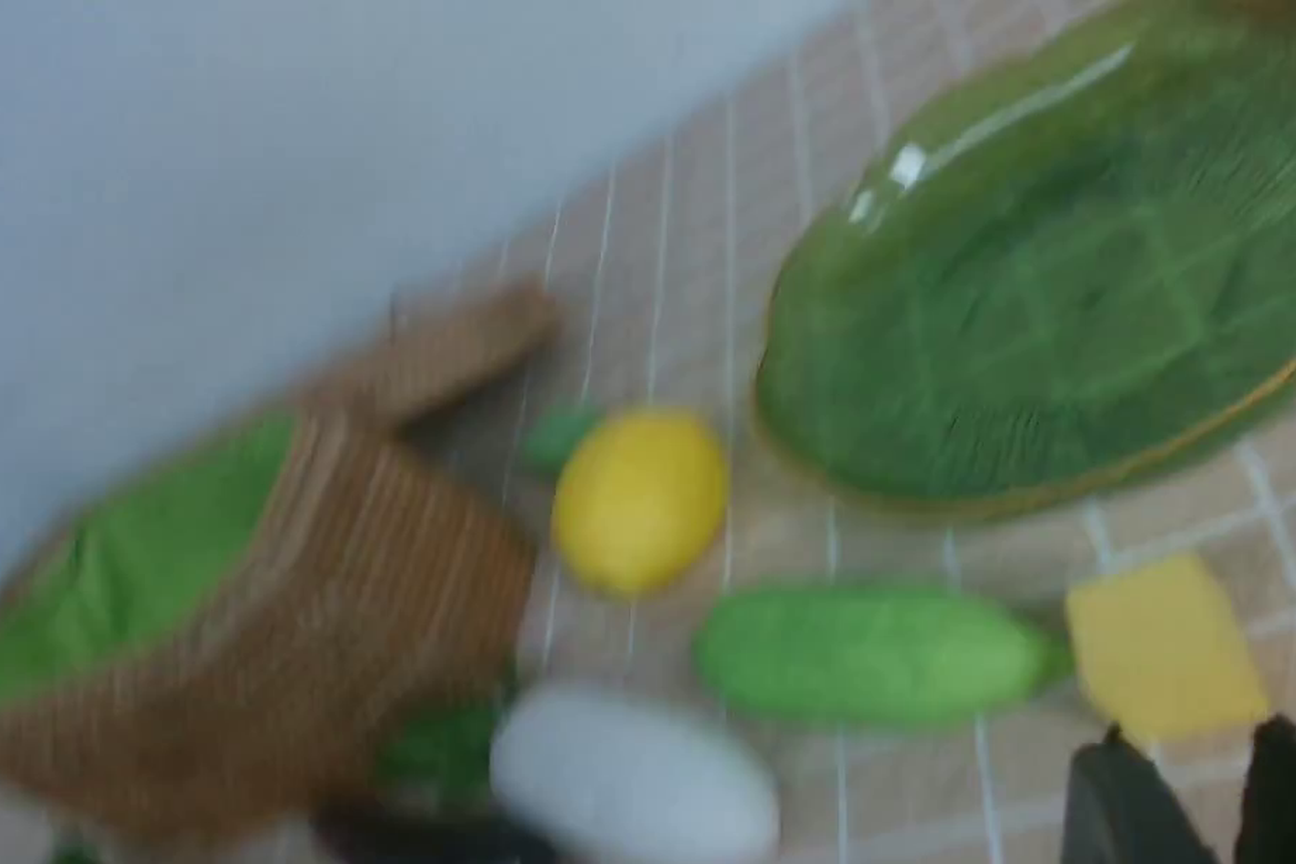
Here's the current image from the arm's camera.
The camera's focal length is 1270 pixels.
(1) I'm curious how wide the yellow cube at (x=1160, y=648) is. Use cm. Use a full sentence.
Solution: To fit around the yellow cube at (x=1160, y=648), the fingers should spread 4.3 centimeters.
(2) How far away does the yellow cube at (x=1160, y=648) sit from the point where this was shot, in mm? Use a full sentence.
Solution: The z-distance from the camera to the yellow cube at (x=1160, y=648) is 334 millimeters.
